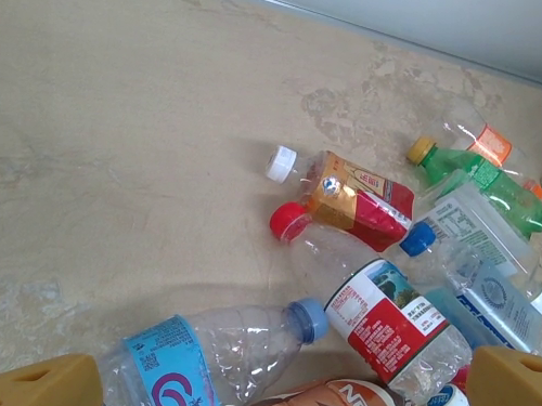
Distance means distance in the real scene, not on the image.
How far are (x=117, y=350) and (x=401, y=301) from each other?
182mm

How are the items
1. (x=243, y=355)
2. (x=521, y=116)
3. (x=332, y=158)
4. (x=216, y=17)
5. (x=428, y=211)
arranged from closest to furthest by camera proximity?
1. (x=243, y=355)
2. (x=332, y=158)
3. (x=428, y=211)
4. (x=216, y=17)
5. (x=521, y=116)

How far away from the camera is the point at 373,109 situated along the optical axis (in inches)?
20.02

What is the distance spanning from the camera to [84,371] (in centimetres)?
8.7

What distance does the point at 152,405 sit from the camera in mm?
222

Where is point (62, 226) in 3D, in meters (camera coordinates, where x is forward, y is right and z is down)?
(0.296, -0.146, 0.017)

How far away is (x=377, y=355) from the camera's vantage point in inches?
10.91

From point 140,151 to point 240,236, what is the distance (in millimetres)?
108

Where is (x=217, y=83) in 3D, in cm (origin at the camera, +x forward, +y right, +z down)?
(42.2, -5.3, -11.8)

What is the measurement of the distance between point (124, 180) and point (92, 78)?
10.2 centimetres

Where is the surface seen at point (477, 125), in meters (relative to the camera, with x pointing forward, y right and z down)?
(0.477, 0.235, -0.089)

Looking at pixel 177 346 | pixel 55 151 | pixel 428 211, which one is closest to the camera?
pixel 177 346

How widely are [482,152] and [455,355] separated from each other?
284 millimetres

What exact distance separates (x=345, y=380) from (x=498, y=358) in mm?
219

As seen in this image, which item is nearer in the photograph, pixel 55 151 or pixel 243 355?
pixel 243 355

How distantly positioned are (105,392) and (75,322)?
5.9 cm

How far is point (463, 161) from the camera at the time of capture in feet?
1.49

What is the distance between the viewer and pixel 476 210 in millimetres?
396

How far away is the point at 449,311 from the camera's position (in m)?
0.36

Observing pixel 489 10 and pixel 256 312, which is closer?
pixel 256 312

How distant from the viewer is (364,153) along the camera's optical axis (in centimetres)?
46.4

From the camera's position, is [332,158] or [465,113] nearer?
[332,158]

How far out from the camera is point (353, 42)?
559 millimetres
